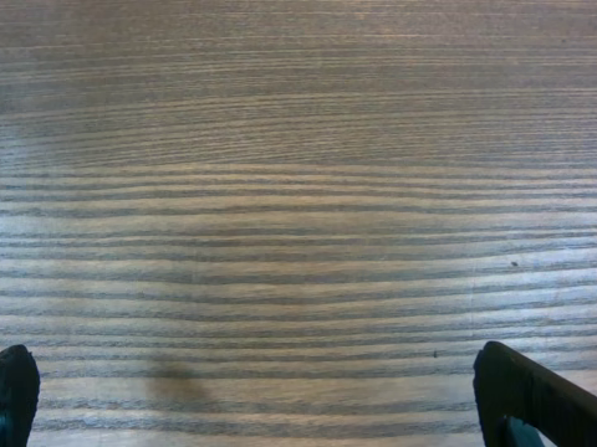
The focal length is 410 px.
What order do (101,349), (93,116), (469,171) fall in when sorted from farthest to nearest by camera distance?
(469,171), (93,116), (101,349)

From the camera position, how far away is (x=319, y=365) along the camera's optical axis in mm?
167

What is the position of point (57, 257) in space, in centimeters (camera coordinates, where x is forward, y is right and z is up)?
(15.9, -10.0, -1.4)

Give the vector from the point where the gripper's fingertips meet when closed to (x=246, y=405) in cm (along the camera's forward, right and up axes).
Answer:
(6.3, -1.2, -3.8)

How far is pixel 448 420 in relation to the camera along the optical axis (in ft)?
0.560

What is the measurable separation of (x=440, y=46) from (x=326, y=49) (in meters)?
0.063

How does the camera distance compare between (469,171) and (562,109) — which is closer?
(469,171)

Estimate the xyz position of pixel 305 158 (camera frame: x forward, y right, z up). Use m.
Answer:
(0.190, 0.003, 0.031)

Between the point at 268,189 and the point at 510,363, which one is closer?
the point at 510,363

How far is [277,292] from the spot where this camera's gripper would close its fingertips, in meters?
0.077

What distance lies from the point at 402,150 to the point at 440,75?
0.051 metres

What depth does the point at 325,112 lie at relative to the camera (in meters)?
0.199

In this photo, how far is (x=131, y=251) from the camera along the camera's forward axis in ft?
0.542

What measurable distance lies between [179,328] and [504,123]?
0.617 feet

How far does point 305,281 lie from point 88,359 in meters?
0.093

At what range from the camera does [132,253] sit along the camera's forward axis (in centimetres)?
16.5

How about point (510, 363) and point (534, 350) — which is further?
point (534, 350)

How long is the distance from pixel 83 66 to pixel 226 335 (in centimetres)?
14.2

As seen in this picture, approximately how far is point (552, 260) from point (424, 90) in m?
0.103

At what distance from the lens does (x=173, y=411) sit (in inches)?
6.01

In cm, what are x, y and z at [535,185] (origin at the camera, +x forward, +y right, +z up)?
(20.8, 11.7, 1.9)

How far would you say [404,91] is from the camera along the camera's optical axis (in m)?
0.210

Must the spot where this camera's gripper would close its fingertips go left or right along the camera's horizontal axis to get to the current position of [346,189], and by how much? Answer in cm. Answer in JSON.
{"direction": "right", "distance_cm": 3.0}

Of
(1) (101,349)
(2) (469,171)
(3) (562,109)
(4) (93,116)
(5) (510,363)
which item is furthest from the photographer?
(3) (562,109)

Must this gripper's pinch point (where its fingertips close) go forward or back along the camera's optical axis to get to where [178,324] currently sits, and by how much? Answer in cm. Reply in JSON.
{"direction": "forward", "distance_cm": 6.6}

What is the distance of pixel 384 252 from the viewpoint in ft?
0.607

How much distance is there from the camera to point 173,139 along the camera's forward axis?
18.1 centimetres
